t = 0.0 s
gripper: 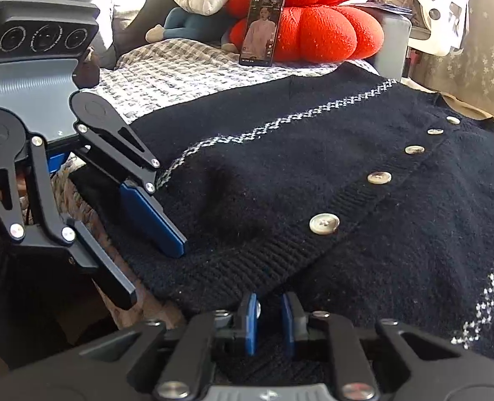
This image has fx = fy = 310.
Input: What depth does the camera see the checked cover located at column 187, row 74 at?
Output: 57.3 cm
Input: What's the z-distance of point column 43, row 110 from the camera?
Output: 16.3 cm
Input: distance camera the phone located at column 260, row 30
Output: 57.1 cm
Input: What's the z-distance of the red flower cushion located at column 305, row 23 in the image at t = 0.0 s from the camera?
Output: 55.7 cm
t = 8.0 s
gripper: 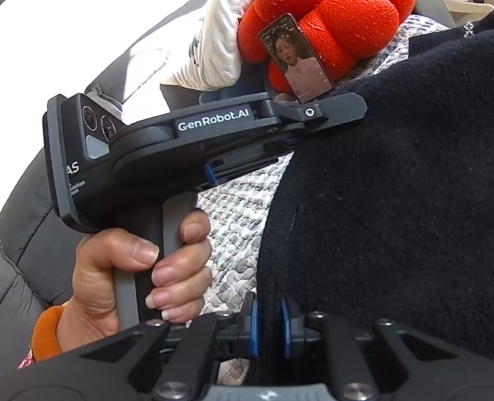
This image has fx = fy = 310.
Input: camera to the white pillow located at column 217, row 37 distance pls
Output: 59.6 cm
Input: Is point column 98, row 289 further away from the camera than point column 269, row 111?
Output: Yes
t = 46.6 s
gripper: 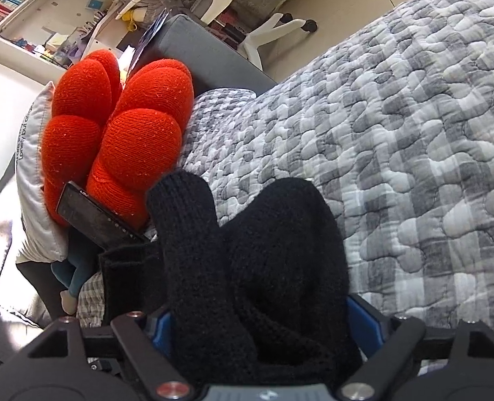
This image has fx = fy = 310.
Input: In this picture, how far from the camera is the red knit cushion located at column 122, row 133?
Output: 43.7 cm
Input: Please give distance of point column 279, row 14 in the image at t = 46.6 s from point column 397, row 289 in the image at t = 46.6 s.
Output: 163.5 cm
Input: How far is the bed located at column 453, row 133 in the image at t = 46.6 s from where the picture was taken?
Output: 14.6 cm
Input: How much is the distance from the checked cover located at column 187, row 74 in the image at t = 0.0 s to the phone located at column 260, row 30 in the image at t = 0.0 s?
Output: 17.2 cm
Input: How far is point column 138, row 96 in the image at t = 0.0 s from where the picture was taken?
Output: 47.9 cm
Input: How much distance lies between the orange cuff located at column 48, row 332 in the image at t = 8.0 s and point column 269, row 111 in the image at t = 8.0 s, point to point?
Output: 23.5 cm
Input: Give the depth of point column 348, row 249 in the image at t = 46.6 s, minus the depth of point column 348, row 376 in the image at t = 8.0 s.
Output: 11.9 cm
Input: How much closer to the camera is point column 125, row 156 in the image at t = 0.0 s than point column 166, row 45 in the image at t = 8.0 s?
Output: 67.4 cm
